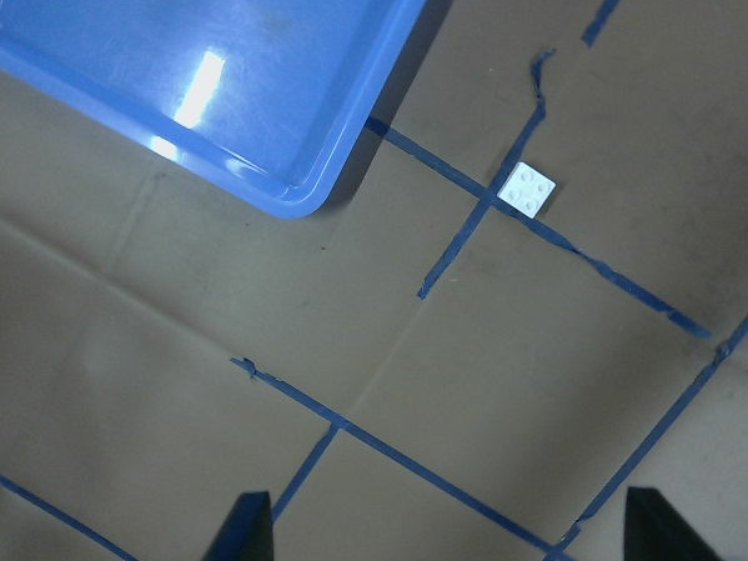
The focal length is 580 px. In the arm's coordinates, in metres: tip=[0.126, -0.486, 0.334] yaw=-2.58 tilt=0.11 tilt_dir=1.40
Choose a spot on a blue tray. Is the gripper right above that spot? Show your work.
Blue tray: pixel (251, 88)
Where the gripper would land: (446, 292)
Error right in the picture ≈ -0.157 m
Error up in the picture ≈ 0.170 m
Picture right, in the arm's axes = (cos(yaw), sin(yaw)) = (cos(-2.58), sin(-2.58)) = (-0.846, -0.533)
Picture up, in the arm's axes = (-sin(yaw), cos(yaw)) = (0.533, -0.846)
Move = error right * picture right + error up * picture up = -0.157 * (-0.846, -0.533) + 0.170 * (0.533, -0.846) = (0.223, -0.060) m
Target = tip + move = (0.126, -0.486) + (0.223, -0.060) = (0.349, -0.546) m
Distance to move = sqrt(0.223^2 + (-0.060)^2) = 0.231 m
Lined up (within 0.02 m)? 0.231 >= 0.02, so no
